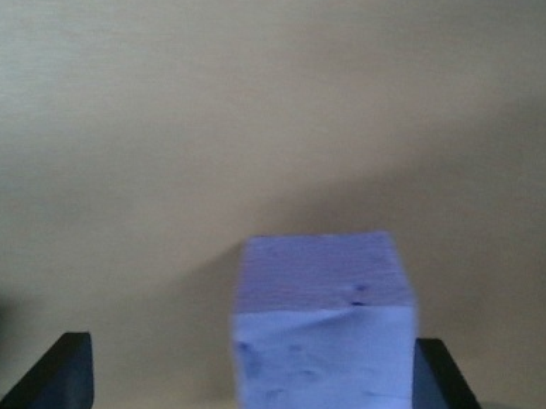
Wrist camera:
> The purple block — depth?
6.9 in
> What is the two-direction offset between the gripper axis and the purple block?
0.9 in to the right and 0.3 in up
